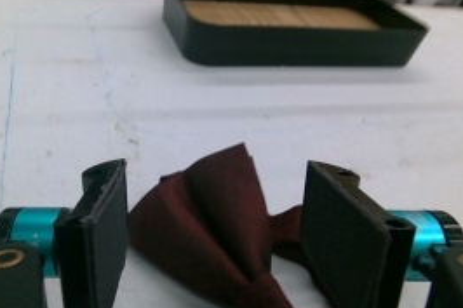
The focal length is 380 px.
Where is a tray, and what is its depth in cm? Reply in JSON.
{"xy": [260, 11], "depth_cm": 32.9}
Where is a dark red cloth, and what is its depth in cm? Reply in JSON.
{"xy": [206, 232], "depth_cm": 13.4}
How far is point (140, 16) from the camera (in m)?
0.311
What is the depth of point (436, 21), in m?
0.408
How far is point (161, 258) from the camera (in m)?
0.139
